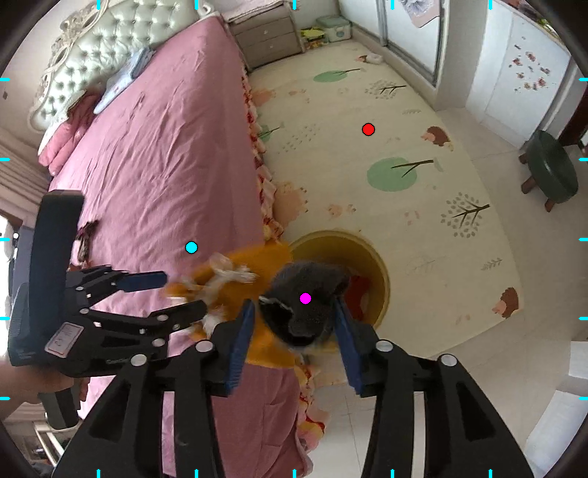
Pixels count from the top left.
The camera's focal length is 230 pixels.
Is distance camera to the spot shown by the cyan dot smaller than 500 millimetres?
yep
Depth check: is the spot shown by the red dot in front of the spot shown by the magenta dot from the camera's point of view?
nope
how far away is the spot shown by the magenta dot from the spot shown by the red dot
969 millimetres
